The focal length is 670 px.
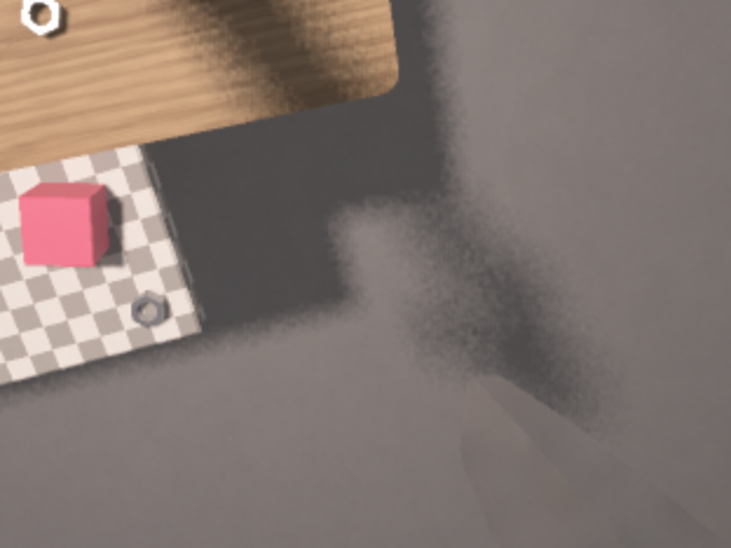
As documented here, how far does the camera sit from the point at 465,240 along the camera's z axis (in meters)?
1.36

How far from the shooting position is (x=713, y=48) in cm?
131.0

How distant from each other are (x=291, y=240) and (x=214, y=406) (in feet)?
1.32

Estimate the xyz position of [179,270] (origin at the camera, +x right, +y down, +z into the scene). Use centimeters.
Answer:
(-11.4, -0.2, 39.5)

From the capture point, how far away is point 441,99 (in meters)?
1.26

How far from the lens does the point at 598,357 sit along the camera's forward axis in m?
1.49

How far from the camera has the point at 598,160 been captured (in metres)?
1.35

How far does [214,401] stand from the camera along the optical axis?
140.1 centimetres

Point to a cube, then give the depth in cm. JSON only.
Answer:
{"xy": [64, 223], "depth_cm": 33.5}

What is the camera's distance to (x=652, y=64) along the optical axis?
1303 millimetres

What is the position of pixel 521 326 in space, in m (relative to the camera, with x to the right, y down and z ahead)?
(0.300, 0.102, 1.443)

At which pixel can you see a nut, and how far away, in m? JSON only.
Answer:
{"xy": [144, 317], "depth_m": 0.395}

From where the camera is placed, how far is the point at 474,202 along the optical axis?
133.9cm
